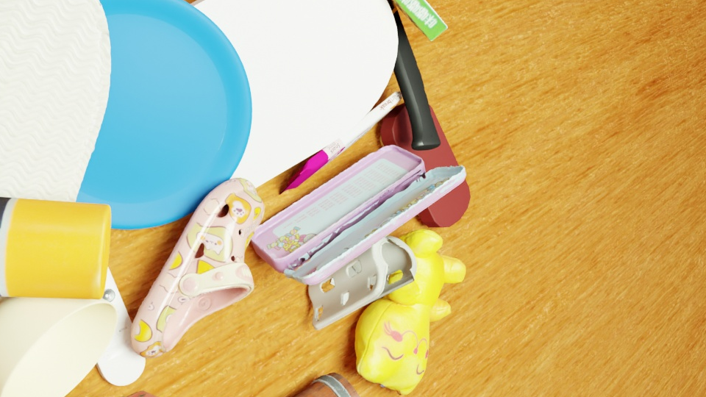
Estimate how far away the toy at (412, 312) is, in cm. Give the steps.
Edge pixels: (438, 233), (373, 383)
Actual size parallel to the image plane: about 20.0 cm
Size in the image = sqrt((438 - 373)^2 + (383 - 233)^2) = 163 px
Focal length: about 670 px
Distance = focal length * actual size / size in the image = 670 * 20.0 / 163 = 82.2 cm
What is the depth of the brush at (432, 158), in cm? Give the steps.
Edge pixels: (397, 106), (454, 223)
Actual size parallel to the image plane: about 17.2 cm
Size in the image = sqrt((454 - 397)^2 + (223 - 106)^2) = 130 px
Distance = focal length * actual size / size in the image = 670 * 17.2 / 130 = 88.6 cm
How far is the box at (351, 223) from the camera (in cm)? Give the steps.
Edge pixels: (251, 243), (463, 168)
Actual size parallel to the image plane: about 24.2 cm
Size in the image = sqrt((463 - 251)^2 + (243 - 168)^2) = 225 px
Distance = focal length * actual size / size in the image = 670 * 24.2 / 225 = 72.1 cm
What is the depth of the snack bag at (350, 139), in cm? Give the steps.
Edge pixels: (283, 189), (402, 96)
Actual size parallel to the image plane: about 17.8 cm
Size in the image = sqrt((402 - 283)^2 + (189 - 96)^2) = 151 px
Distance = focal length * actual size / size in the image = 670 * 17.8 / 151 = 79.0 cm
